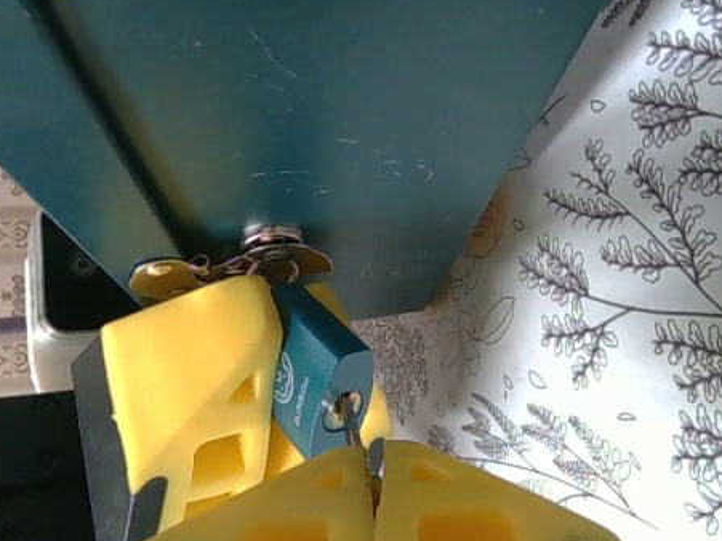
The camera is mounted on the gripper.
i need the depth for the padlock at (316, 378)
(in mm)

The camera is 105 mm from the padlock at (316, 378).

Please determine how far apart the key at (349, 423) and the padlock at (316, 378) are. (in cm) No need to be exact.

Just about 1 cm.

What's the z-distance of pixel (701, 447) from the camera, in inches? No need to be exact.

Roughly 4 in from the viewpoint.

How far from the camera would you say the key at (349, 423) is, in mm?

110 mm from the camera.

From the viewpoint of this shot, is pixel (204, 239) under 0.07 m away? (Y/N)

N

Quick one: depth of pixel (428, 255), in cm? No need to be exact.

Roughly 15 cm.

